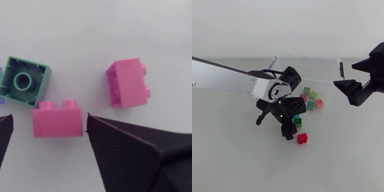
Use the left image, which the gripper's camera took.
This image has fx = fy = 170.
<question>Guess how far pixel (25, 178) is from the lens. Use inches.</question>
<answer>5.1 inches</answer>
<question>Let me know the depth of the pink brick @ (60, 113). Use inches.</question>
<answer>4.1 inches</answer>
<question>Camera distance of the green brick @ (24, 82)? Use inches.</question>
<answer>4.7 inches</answer>
<question>Please tell me the depth of pixel (53, 45) as seen from the camera. Use inches.</question>
<answer>5.4 inches</answer>
<question>In this picture, how far from the camera is pixel (0, 69)? Use inches.</question>
<answer>4.7 inches</answer>
<question>What's the camera's distance to pixel (129, 13)? Use inches.</question>
<answer>5.8 inches</answer>
<question>Tell me which of pixel (126, 188) and pixel (24, 144) sits nearer to the lens.</question>
<answer>pixel (126, 188)</answer>
<question>please estimate depth for pixel (11, 59)
Use inches.</question>
<answer>4.4 inches</answer>
